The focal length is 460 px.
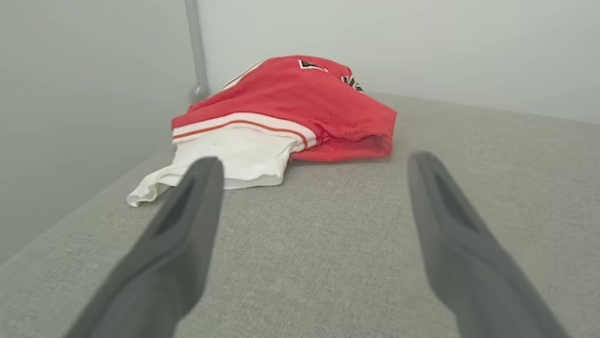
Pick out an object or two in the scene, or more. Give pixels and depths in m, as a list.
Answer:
- garment [288, 116]: 0.428 m

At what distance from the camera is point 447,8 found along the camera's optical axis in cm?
67.0

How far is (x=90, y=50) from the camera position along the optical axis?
697mm

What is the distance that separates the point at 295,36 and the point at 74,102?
1.215ft

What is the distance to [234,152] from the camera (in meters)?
0.405

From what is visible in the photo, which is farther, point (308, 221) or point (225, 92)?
point (225, 92)

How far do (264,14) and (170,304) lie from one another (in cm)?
80.0

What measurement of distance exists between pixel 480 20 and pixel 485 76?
0.291 ft

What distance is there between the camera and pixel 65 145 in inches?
27.43

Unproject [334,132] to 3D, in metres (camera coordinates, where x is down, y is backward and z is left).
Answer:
(-0.033, -0.412, -0.032)

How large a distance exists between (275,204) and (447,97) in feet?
1.552

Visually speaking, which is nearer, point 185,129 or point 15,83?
point 185,129

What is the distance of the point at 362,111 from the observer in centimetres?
40.9

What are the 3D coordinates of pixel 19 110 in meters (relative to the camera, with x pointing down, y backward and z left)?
(-0.077, -0.623, 0.364)

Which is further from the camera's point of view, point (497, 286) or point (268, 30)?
point (268, 30)

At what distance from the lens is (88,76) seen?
705 millimetres

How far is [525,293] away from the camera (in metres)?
0.069

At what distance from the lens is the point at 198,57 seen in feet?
3.010
